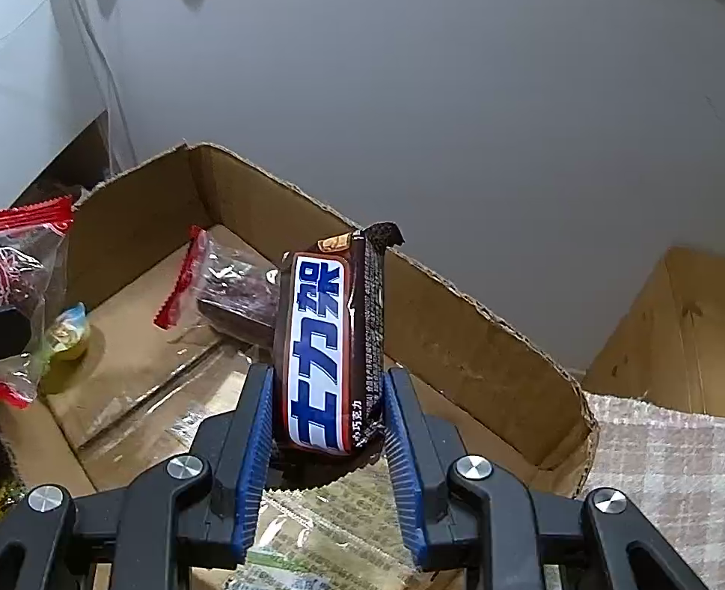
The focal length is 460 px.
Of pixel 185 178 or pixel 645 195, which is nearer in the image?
pixel 185 178

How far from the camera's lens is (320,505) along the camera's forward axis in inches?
5.89

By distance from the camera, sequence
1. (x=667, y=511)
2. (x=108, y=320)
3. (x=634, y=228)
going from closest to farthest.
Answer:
(x=667, y=511) < (x=108, y=320) < (x=634, y=228)

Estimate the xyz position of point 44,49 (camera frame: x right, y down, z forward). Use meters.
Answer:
(-0.463, -0.358, 0.488)

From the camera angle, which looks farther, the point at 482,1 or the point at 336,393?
the point at 482,1

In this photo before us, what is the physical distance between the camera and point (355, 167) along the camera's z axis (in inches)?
25.66

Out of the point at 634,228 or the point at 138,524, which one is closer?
the point at 138,524

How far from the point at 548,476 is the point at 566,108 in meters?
0.477

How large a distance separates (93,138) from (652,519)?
897mm

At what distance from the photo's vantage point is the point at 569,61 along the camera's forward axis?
1.483ft

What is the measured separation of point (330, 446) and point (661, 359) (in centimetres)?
67.3

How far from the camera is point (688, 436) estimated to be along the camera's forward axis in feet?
0.640

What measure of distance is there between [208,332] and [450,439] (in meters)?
0.175

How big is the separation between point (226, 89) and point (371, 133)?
0.220m

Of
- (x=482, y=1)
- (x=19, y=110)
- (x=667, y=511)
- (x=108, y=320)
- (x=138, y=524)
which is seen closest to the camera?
(x=138, y=524)

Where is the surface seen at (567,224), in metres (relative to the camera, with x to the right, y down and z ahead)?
(0.306, -0.099, 0.633)

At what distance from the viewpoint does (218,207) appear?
274 mm

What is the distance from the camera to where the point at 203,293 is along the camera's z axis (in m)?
0.214

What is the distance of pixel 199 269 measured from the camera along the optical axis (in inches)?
8.70

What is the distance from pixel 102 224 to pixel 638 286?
0.771 metres

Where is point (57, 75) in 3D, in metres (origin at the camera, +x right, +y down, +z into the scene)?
(-0.461, -0.330, 0.532)

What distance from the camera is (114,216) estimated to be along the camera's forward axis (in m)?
0.233

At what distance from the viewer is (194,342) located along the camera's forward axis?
0.232 meters
